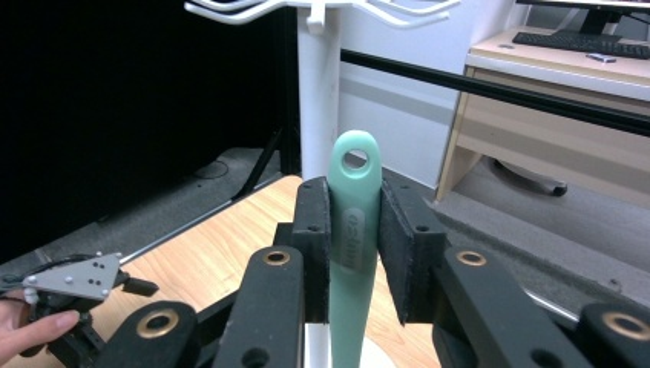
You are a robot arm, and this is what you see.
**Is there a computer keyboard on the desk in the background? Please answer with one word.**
Yes

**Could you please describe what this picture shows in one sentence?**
A black gripper holds a mint-green utensil handle in front of a white stand on a wooden table, with a desk in the background and part of a person's hand at the left.

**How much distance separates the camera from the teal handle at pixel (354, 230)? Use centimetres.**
It's roughly 10.9 centimetres from the lens.

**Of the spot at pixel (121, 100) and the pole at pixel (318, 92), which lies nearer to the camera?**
Pretty sure it's the pole at pixel (318, 92).

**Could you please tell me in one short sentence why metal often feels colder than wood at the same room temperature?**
Metal conducts heat away from your skin faster than wood does.

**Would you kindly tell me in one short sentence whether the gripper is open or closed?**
The gripper is closed around an object.

